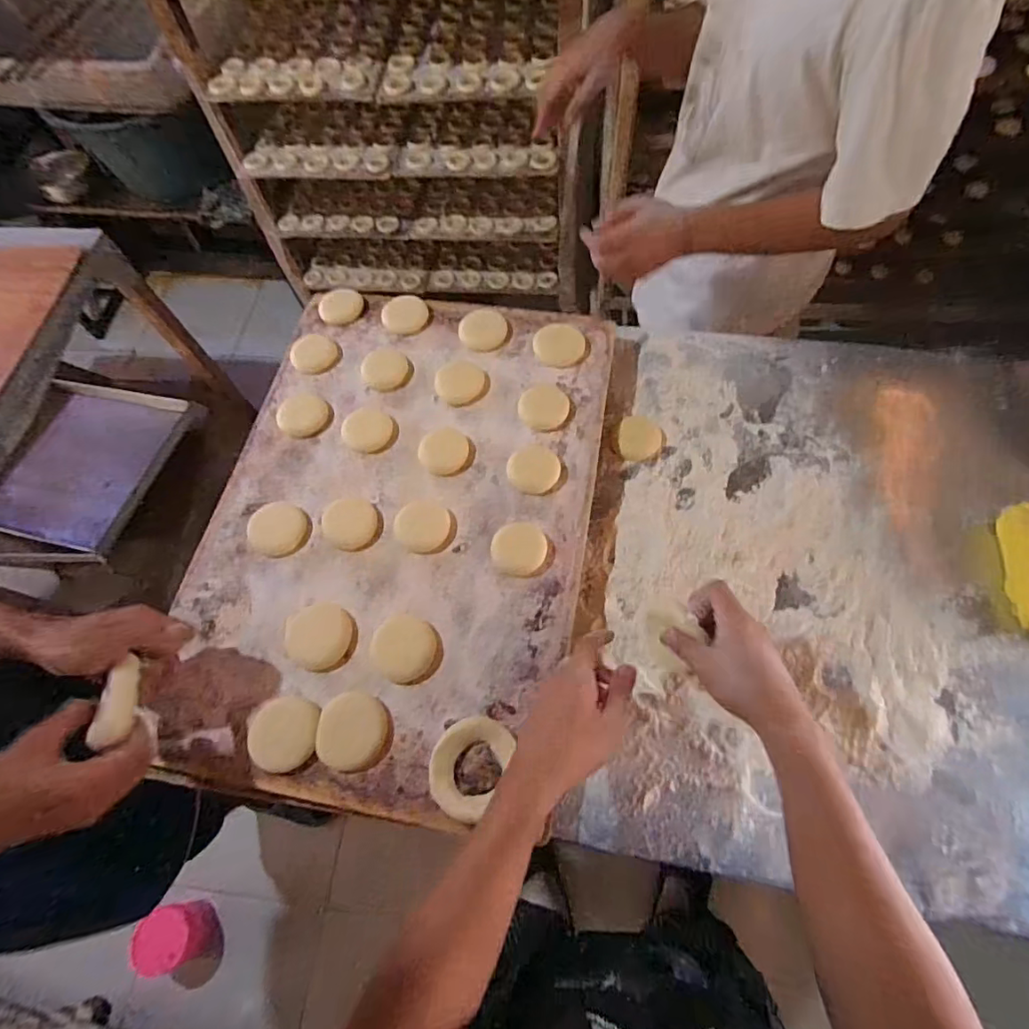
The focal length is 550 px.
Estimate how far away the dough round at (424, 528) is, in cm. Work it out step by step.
Opposite edges: (393, 528), (456, 528)
True size ~ 7.1 cm
Size in pixels = 456 - 393 = 63 px
Depth = focal length * true size / size in pixels = 550 * 7.1 / 63 = 62.0 cm
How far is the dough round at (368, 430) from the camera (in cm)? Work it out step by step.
Opposite edges: (340, 430), (397, 430)
True size ~ 7.0 cm
Size in pixels = 397 - 340 = 57 px
Depth = focal length * true size / size in pixels = 550 * 7.0 / 57 = 67.5 cm
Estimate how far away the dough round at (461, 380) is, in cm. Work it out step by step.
Opposite edges: (433, 383), (489, 383)
True size ~ 7.0 cm
Size in pixels = 489 - 433 = 56 px
Depth = focal length * true size / size in pixels = 550 * 7.0 / 56 = 68.8 cm
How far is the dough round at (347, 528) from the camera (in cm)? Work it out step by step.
Opposite edges: (320, 524), (381, 524)
True size ~ 6.8 cm
Size in pixels = 381 - 320 = 61 px
Depth = focal length * true size / size in pixels = 550 * 6.8 / 61 = 61.3 cm
